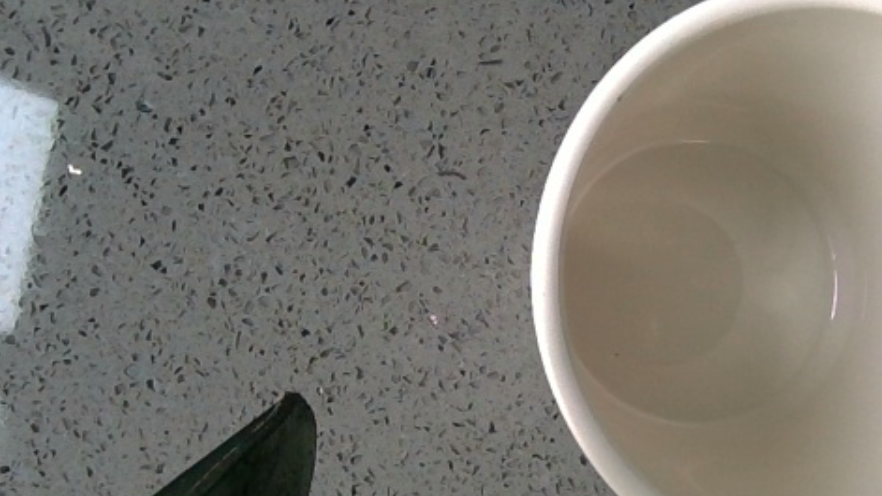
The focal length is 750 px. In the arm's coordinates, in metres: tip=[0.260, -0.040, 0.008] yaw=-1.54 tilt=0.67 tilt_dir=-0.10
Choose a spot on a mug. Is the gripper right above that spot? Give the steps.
Mug: at (826, 208)
Spot straight below the gripper: (596, 418)
Offset right in the picture ≈ 0.074 m
Offset up in the picture ≈ 0.050 m
Picture right, in the arm's axes = (cos(yaw), sin(yaw)) = (cos(-1.54), sin(-1.54)) = (0.031, -1.000)
Picture up, in the arm's axes = (-sin(yaw), cos(yaw)) = (1.000, 0.031)
Move = offset right * picture right + offset up * picture up = 0.074 * (0.031, -1.000) + 0.050 * (1.000, 0.031) = (0.052, -0.072) m
Target = tip + move = (0.260, -0.040) + (0.052, -0.072) = (0.312, -0.112) m
Length of the move = sqrt(0.052^2 + (-0.072)^2) = 0.089 m
Lined up (within 0.02 m)? 0.089 >= 0.02, so no
